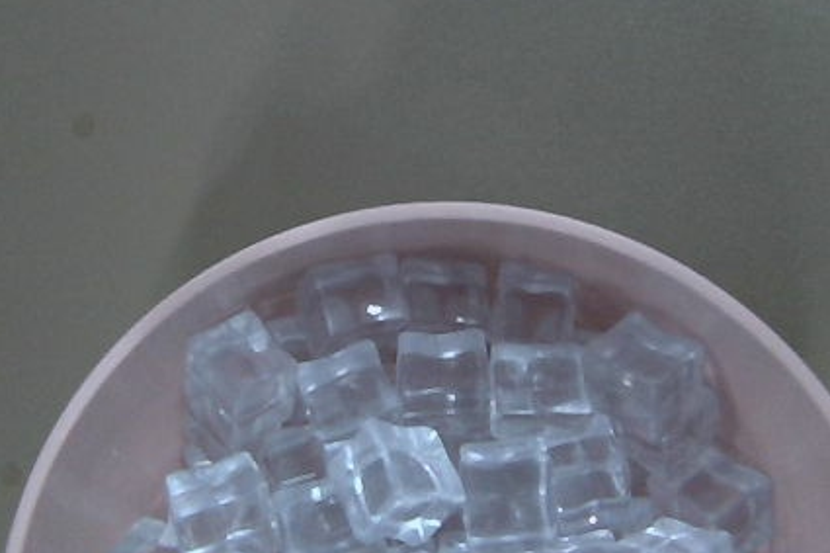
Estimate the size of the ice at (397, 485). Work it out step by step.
Actual size ≈ 3.3 cm
Edge pixels: (366, 420), (423, 540)
Apparent size = √((423 − 366)² + (540 − 420)²) = 133 px
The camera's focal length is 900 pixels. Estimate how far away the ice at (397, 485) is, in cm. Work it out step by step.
Depth = focal length × actual size ÷ apparent size = 900 × 3.3 ÷ 133 = 22.3 cm
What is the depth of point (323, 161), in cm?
29.5
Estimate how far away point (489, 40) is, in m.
0.29
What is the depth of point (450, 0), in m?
0.29
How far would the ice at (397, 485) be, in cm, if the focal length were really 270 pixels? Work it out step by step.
Depth = focal length × actual size ÷ apparent size = 270 × 3.3 ÷ 133 = 6.7 cm
